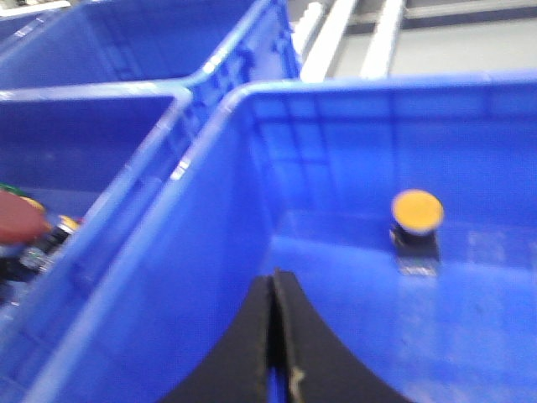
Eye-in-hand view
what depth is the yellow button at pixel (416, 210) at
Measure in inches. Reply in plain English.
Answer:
From the lens, the yellow button at pixel (416, 210) is about 12.9 in away.
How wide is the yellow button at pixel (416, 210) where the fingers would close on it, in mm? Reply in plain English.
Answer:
The width of the yellow button at pixel (416, 210) is 39 mm.
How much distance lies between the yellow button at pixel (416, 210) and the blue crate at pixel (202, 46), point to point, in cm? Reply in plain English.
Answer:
distance from the yellow button at pixel (416, 210) to the blue crate at pixel (202, 46) is roughly 48.5 cm
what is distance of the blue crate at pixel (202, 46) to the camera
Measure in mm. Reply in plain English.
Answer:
Seen from the camera, the blue crate at pixel (202, 46) lies at a depth of 673 mm.
